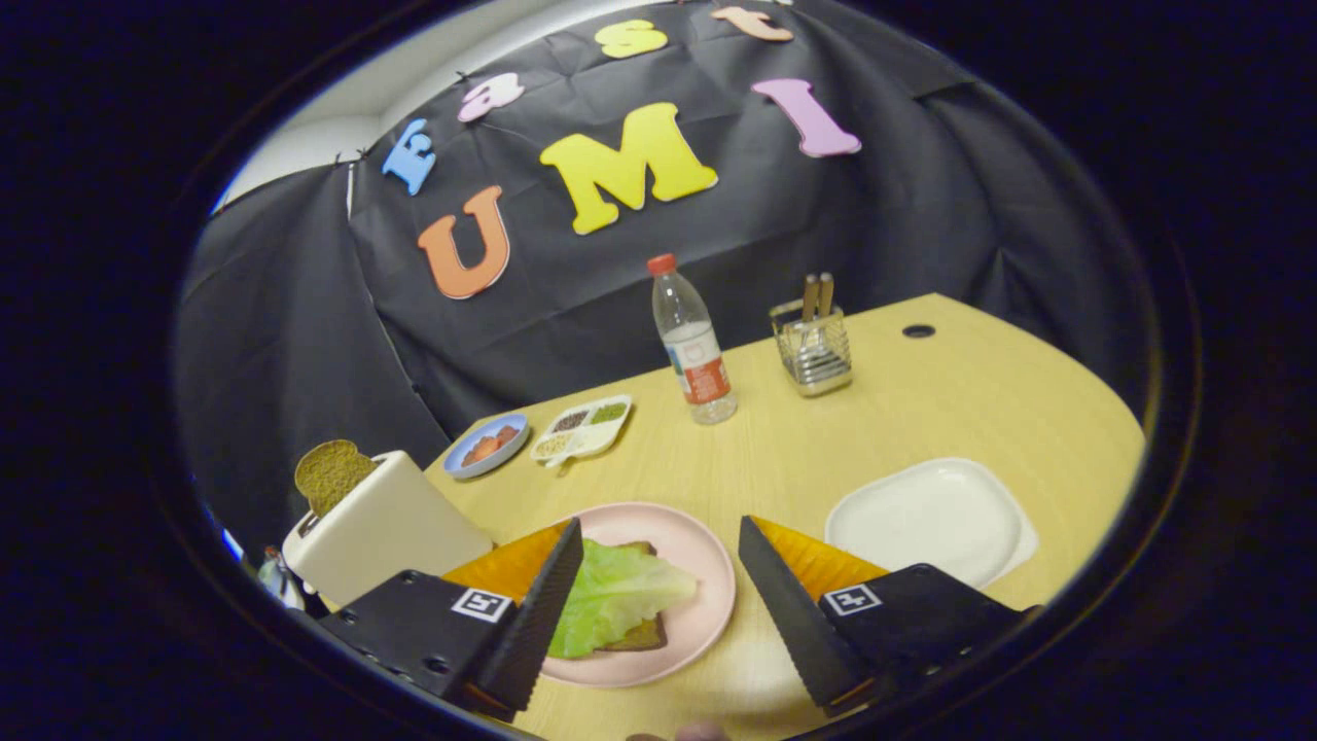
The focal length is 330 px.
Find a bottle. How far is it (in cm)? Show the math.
Position in the image: (683, 322)
Edge pixels: (665, 346), (713, 330)
Apparent size = √((713 − 665)² + (346 − 330)²) = 51 px
Physical size ≈ 6.0 cm
Distance = focal length × physical size ÷ apparent size = 330 × 6.0 ÷ 51 = 38.8 cm
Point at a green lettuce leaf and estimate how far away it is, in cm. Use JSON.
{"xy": [629, 585], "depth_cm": 18.6}
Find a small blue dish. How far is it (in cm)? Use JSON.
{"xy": [464, 471], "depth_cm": 47.7}
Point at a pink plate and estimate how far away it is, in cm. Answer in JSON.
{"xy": [633, 521], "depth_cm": 27.3}
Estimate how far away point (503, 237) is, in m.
0.716
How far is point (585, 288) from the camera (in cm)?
75.5
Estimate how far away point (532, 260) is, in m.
0.738
